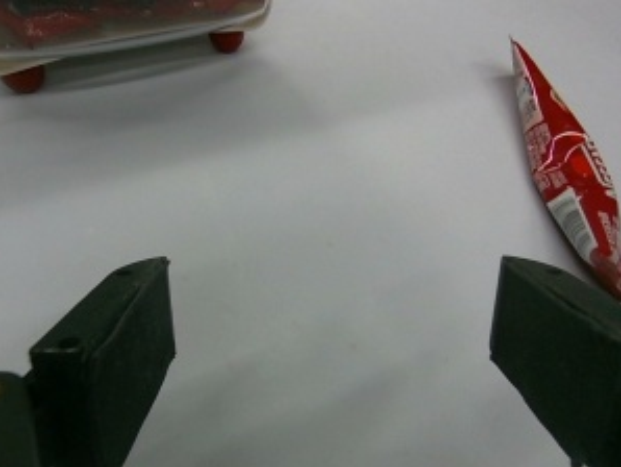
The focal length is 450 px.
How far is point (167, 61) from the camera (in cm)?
21.3
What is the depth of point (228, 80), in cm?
20.8
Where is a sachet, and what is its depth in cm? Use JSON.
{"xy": [572, 174], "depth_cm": 17.2}
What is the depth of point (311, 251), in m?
0.151
